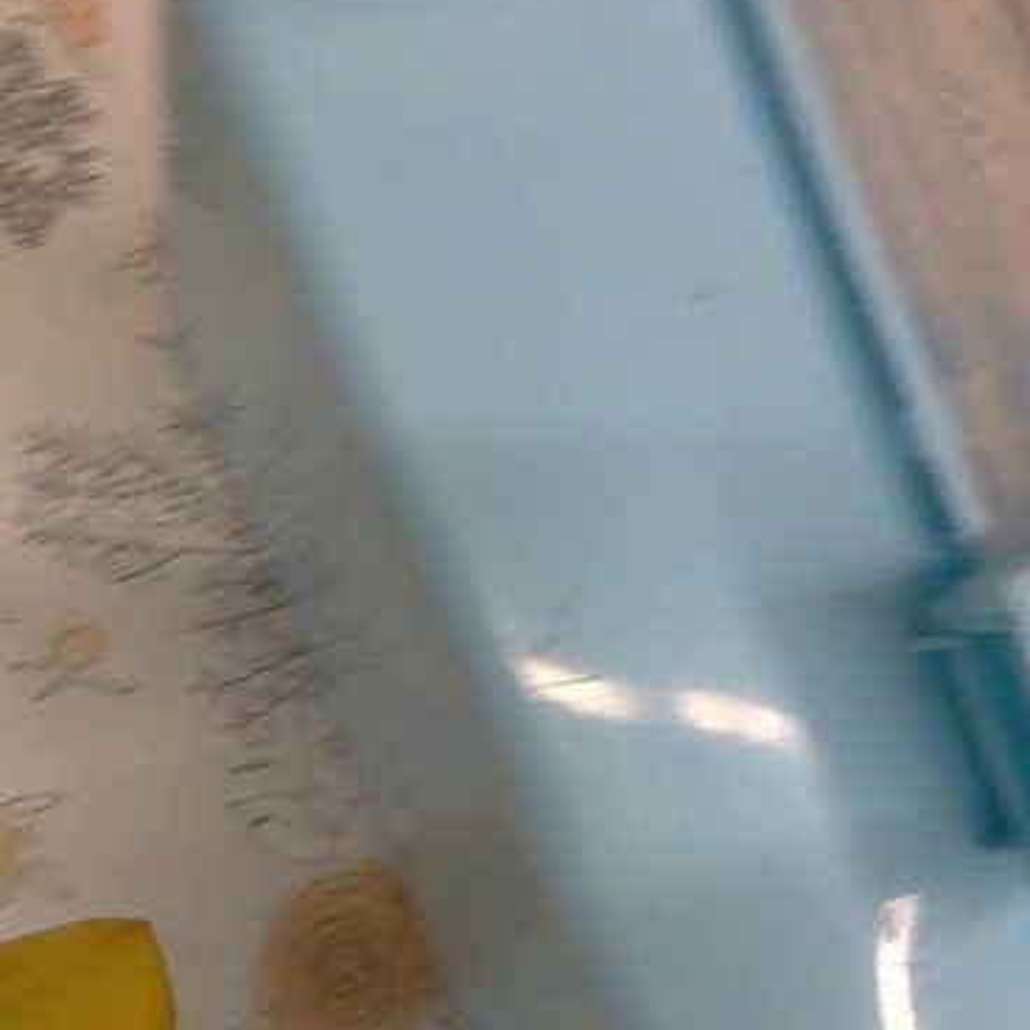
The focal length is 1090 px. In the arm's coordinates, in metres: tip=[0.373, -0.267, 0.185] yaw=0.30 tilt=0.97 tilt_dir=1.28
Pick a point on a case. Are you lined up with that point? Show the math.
Case: pixel (614, 535)
Spot straight below the gripper: (171, 933)
Gap right in the picture ≈ 0.007 m
Gap up in the picture ≈ 0.046 m
Picture right, in the arm's axes = (cos(yaw), sin(yaw)) = (cos(0.30), sin(0.30)) = (0.955, 0.296)
Picture up, in the arm's axes = (-sin(yaw), cos(yaw)) = (-0.296, 0.955)
Move = gap right × picture right + gap up × picture up = 0.007 × (0.955, 0.296) + 0.046 × (-0.296, 0.955) = (-0.007, 0.046) m
New position = tip + move = (0.373, -0.267) + (-0.007, 0.046) = (0.366, -0.221) m
Length of the move = √((-0.007)² + 0.046²) = 0.047 m
Lined up (within 0.02 m)? 0.047 ≥ 0.02, so no
